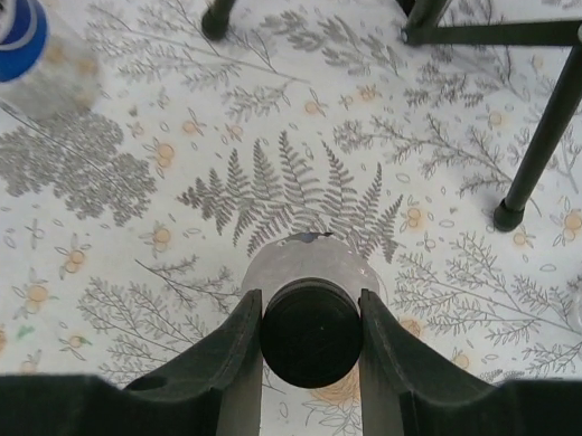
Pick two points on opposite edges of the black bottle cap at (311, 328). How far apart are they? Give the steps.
Physical span ≈ 3.0 cm
Opposite edges: (311, 278), (311, 388)
Apparent span = 388 - 278 = 110 px
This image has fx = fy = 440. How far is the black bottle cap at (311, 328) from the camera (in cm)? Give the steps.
Distance = focal length · physical span / apparent span = 440 · 3.0 / 110 = 12.0 cm
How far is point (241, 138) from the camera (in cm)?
31.2
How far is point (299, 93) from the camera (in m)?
0.316
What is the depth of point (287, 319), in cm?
12.0
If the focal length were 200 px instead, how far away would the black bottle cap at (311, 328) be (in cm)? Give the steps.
Distance = focal length · physical span / apparent span = 200 · 3.0 / 110 = 5.5 cm
